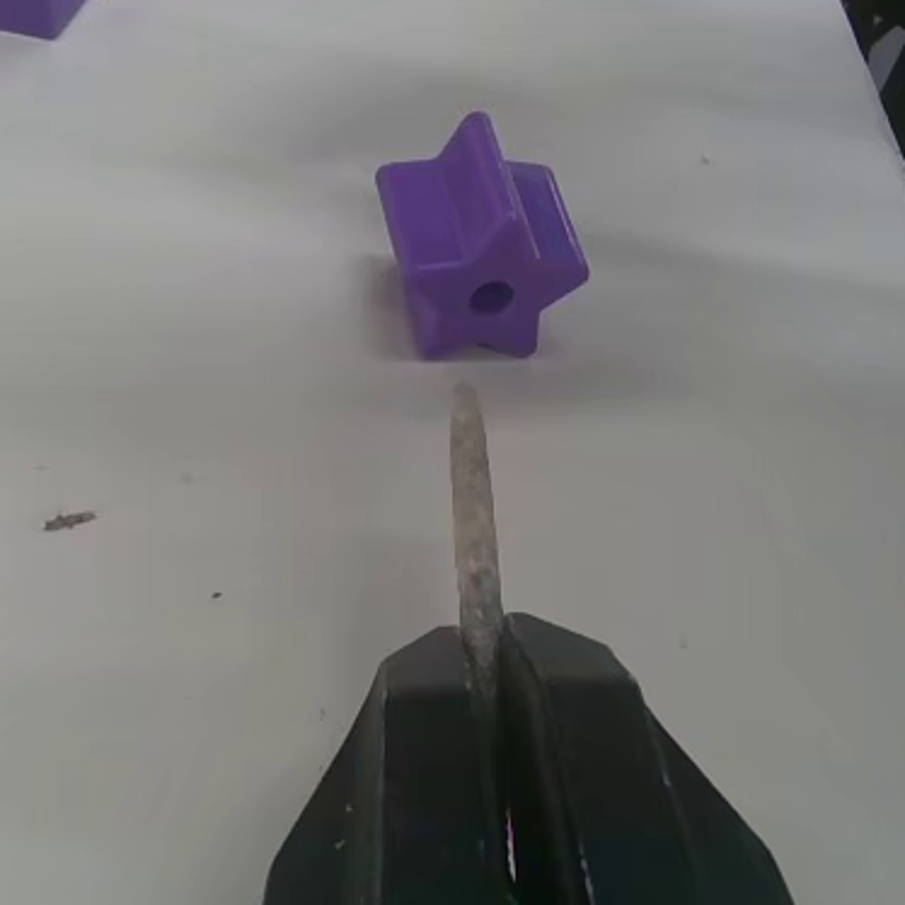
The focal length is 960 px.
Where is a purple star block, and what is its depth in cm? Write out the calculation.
Position in the image: (477, 238)
Endpoints: (459, 128), (513, 356)
Size in pixels = √((513 − 459)² + (356 − 128)²) = 234 px
Actual size ≈ 3.9 cm
Distance from the camera = focal length × actual size ÷ size in pixels = 960 × 3.9 ÷ 234 = 16.0 cm
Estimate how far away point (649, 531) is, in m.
0.151
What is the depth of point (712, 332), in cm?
18.2
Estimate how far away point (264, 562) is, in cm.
13.8
